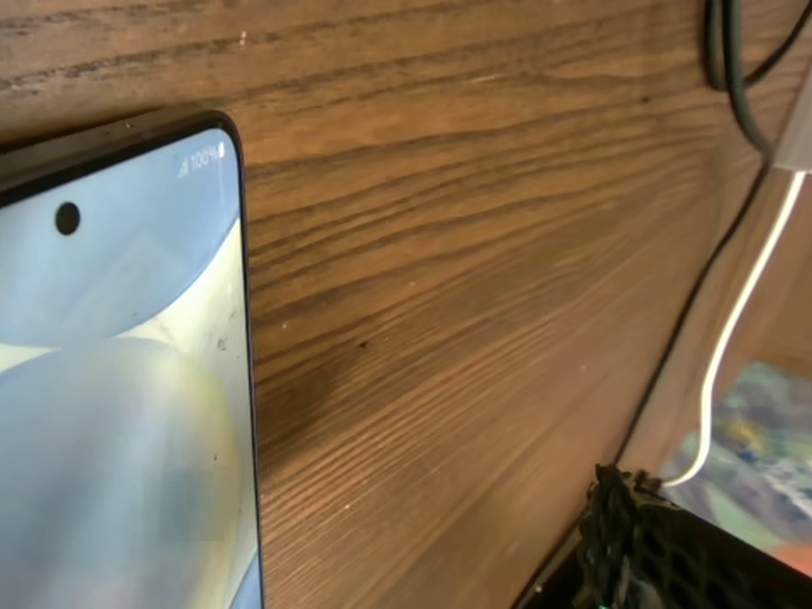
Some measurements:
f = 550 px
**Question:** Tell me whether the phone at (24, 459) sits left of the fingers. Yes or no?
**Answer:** yes

